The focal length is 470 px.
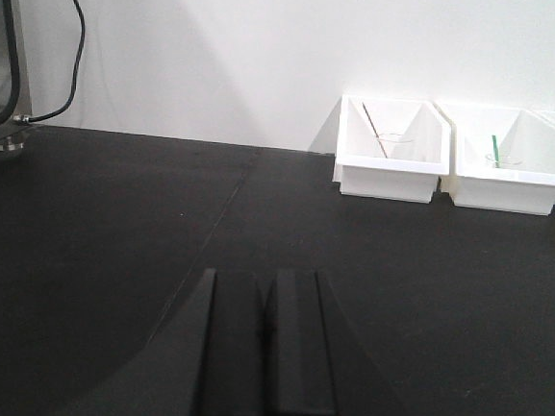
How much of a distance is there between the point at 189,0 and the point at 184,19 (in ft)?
0.108

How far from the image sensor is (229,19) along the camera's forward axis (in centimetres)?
81.4

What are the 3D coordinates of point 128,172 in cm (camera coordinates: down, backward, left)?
(-5.5, -72.8, 22.9)

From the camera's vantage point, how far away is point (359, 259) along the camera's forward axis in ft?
1.750

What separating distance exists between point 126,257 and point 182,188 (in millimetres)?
201

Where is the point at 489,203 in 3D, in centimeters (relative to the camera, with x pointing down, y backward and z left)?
(-0.7, -69.0, -30.1)

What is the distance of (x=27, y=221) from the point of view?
56.1 cm

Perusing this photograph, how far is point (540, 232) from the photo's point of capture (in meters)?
0.623

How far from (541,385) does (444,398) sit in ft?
0.261

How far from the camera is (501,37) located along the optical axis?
791mm

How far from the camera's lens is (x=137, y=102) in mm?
884

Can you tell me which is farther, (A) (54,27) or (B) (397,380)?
(A) (54,27)

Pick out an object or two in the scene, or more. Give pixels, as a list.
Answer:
- cable (83, 33)

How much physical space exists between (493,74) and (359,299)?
21.91 inches

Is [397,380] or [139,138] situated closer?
[397,380]

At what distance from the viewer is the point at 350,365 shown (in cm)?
8.2

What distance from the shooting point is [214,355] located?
85 mm

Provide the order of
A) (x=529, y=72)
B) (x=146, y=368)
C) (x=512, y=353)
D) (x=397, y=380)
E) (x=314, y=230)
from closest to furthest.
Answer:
1. (x=146, y=368)
2. (x=397, y=380)
3. (x=512, y=353)
4. (x=314, y=230)
5. (x=529, y=72)
